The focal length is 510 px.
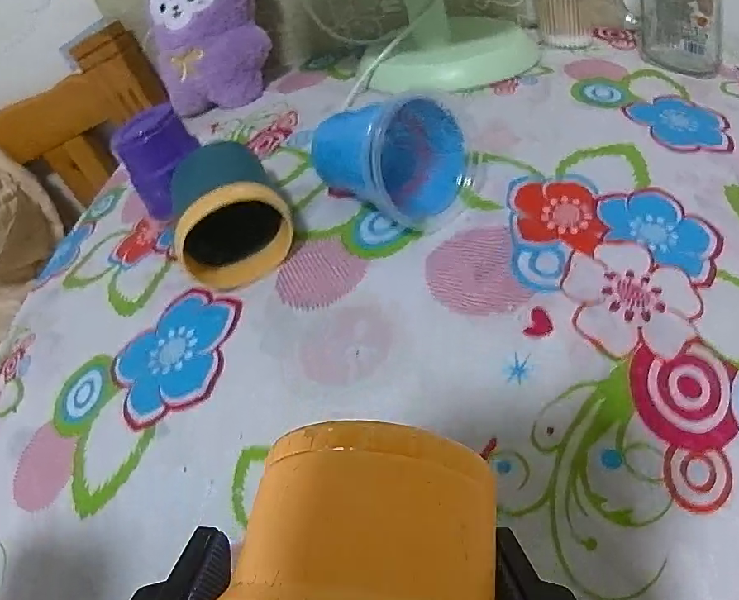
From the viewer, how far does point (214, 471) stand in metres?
0.212

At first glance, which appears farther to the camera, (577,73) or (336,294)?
(577,73)

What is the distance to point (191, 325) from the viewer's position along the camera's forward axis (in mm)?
285

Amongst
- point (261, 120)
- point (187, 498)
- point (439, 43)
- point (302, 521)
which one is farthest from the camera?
point (261, 120)

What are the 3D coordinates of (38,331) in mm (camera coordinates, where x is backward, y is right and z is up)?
(-340, -259, -13)

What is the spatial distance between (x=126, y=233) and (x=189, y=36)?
23.1 centimetres

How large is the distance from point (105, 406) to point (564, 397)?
0.242m

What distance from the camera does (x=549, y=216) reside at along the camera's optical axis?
268 mm

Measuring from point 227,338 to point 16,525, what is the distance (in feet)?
0.558

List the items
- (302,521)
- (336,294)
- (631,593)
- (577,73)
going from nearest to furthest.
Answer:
(302,521) → (631,593) → (336,294) → (577,73)

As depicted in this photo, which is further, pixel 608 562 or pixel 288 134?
pixel 288 134

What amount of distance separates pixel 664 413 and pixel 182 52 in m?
0.530

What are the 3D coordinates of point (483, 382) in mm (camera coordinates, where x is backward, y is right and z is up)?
(-207, 48, -33)

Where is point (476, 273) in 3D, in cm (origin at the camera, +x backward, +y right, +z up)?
(-25.1, 5.3, 1.4)

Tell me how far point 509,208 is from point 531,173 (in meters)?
0.038

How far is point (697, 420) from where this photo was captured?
0.169 meters

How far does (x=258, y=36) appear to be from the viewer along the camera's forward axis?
48.1cm

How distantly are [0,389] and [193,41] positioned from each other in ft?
1.253

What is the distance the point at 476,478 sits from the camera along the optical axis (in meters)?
0.093

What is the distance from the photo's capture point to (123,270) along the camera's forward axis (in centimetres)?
35.4

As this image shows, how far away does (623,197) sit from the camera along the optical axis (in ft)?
0.871

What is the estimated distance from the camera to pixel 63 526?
21.2 centimetres

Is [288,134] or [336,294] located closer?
[336,294]
